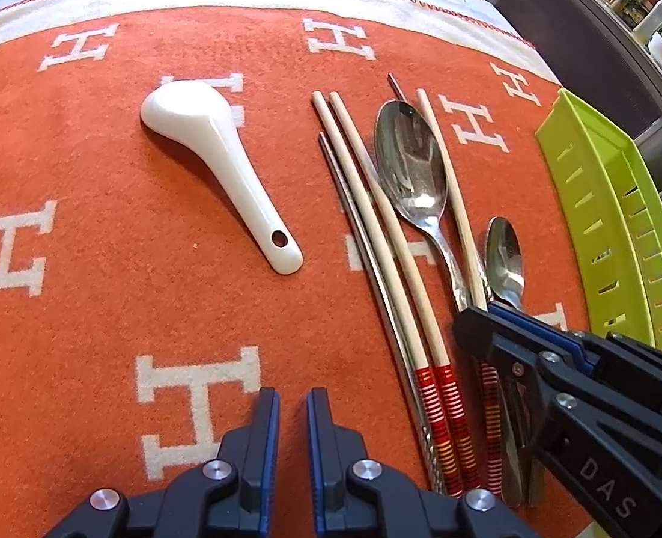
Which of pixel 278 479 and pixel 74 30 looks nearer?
pixel 278 479

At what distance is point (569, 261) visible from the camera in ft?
0.679

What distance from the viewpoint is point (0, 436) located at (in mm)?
87

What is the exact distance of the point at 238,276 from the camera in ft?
0.463

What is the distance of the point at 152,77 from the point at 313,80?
0.092m

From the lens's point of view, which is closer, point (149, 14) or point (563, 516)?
point (563, 516)

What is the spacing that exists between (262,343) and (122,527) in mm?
86

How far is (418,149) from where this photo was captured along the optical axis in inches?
6.60

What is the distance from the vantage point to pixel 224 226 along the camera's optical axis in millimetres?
147

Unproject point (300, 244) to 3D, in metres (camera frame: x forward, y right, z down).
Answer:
(0.154, -0.013, -0.010)

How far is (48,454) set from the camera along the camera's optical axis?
0.304 ft

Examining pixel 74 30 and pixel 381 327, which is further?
pixel 74 30

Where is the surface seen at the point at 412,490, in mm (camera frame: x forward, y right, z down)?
(69, 19, 48)

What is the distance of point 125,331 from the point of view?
0.394 feet

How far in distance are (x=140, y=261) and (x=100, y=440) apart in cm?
7.1

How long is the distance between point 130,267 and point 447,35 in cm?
32.2

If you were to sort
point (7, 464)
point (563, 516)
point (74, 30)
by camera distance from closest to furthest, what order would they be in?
point (7, 464)
point (563, 516)
point (74, 30)

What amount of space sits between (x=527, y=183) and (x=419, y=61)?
0.118 m

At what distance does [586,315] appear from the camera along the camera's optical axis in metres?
0.196

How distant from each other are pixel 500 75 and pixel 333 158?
22.4 cm

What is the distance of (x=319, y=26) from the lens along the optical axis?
0.225 m

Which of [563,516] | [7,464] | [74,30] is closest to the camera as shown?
[7,464]

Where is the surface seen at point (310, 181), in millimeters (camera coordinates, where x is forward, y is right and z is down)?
(168, -9, -41)
